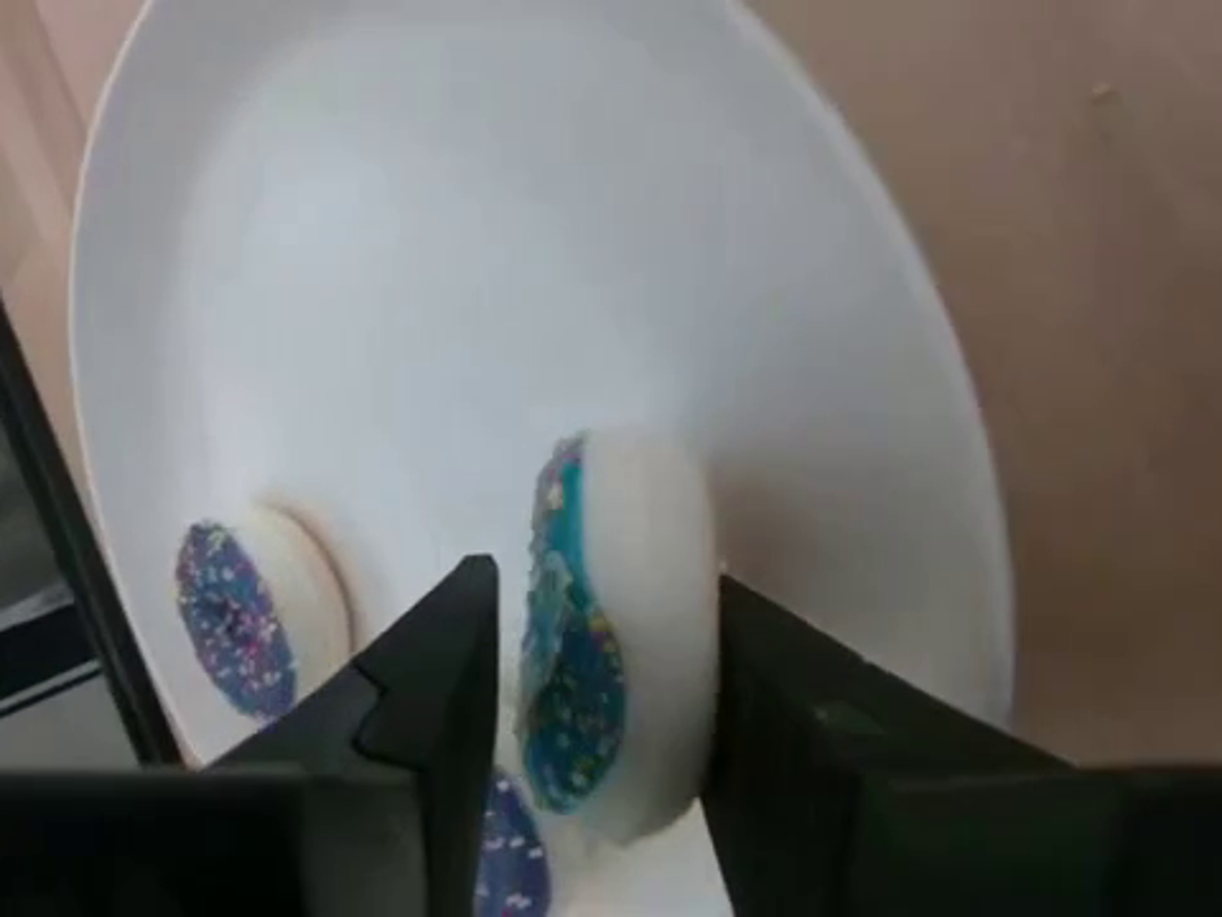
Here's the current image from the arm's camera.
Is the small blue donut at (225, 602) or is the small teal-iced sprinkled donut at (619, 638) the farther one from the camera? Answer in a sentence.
That would be the small blue donut.
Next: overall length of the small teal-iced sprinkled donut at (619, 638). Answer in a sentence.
That's around 0.045 m.
